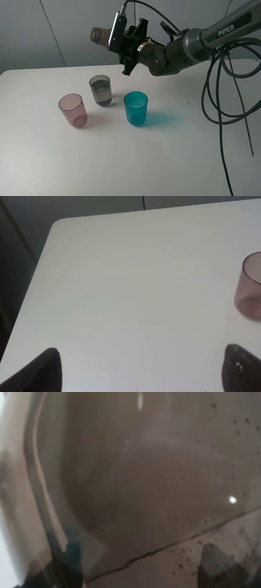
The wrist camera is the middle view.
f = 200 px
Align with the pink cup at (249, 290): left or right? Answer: Right
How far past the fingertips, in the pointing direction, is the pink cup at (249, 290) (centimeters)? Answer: 21.1 cm
